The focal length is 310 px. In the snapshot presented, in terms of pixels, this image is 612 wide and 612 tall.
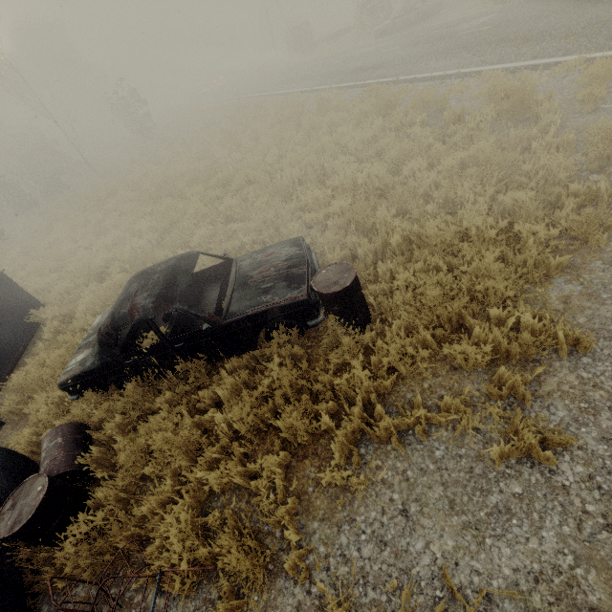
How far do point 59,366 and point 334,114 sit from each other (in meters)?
10.2

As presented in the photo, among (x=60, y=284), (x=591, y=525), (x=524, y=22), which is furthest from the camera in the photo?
(x=524, y=22)

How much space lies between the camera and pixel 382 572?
2463mm

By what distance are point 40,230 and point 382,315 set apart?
1928 centimetres

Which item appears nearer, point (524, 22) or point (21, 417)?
point (21, 417)

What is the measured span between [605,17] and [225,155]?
1219cm

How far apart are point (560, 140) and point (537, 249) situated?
7.97 ft

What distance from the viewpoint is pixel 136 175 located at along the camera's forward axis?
17766 mm

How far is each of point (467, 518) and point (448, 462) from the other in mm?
435

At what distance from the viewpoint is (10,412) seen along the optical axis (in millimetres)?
5754

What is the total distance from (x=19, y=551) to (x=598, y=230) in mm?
7481

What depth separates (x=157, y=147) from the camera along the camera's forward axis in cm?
2242

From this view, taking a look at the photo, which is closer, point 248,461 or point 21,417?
point 248,461

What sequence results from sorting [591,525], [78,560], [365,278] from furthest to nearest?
[365,278] → [78,560] → [591,525]

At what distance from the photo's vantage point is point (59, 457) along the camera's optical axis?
12.7 ft

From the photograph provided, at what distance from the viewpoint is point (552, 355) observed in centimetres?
312

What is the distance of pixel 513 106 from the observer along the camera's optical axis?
19.6 ft

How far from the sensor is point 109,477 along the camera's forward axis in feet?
13.4

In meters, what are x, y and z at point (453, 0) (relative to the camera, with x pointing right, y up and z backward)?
(9.77, 20.20, -20.23)

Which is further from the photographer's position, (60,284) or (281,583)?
(60,284)

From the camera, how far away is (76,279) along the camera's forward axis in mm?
8812

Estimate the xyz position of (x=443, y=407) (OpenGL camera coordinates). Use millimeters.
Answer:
(1387, -1030, -3094)

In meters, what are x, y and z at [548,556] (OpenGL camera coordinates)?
(1.74, -1.80, -2.20)
